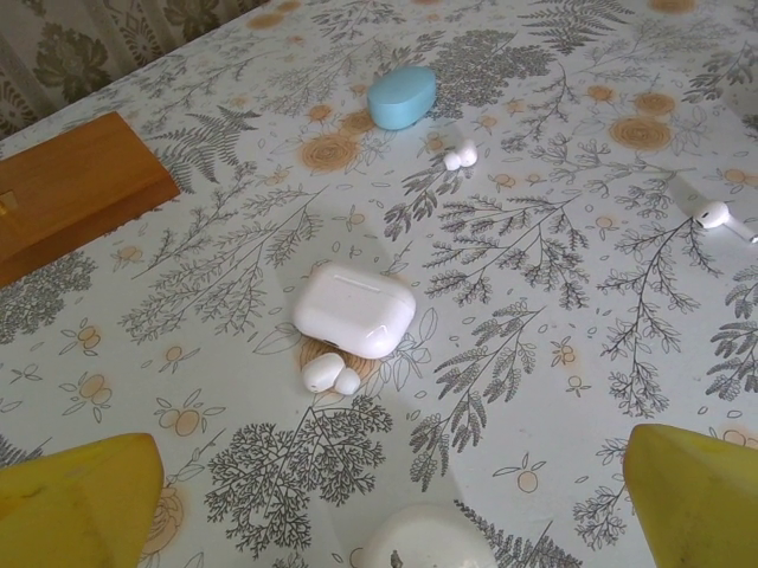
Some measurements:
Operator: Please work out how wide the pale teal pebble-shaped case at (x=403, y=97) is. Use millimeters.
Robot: About 52 mm
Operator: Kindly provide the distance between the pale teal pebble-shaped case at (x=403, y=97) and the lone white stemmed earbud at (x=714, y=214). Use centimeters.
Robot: About 21.1 cm
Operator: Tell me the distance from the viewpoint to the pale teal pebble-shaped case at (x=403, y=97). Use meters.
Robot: About 0.334 m
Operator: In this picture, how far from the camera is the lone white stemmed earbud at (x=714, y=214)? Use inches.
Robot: About 10.0 in
